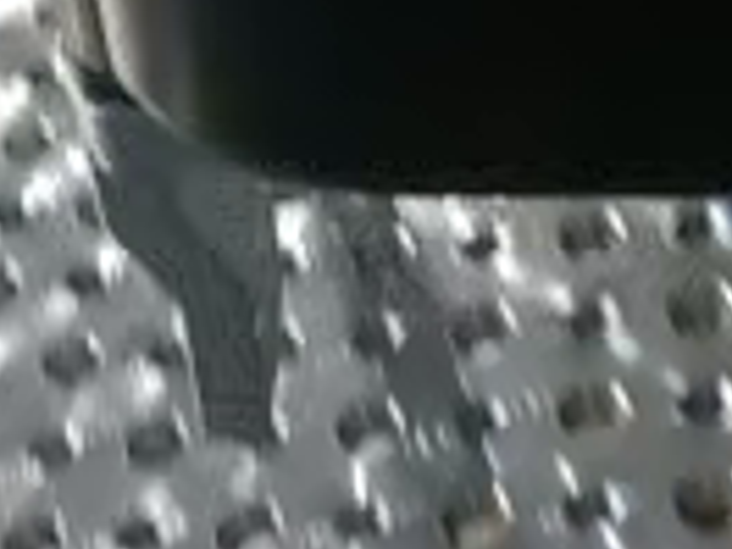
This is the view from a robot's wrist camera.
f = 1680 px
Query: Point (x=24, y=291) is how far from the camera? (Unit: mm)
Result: Looks like 240 mm.
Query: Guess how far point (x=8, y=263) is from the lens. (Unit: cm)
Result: 24.4 cm.
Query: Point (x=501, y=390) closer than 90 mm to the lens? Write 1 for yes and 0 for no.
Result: 0
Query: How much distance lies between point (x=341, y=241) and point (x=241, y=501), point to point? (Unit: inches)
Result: The distance is about 1.6 in.
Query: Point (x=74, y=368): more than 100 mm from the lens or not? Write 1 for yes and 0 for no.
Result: 1
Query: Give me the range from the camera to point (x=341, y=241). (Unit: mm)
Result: Estimated at 232 mm.
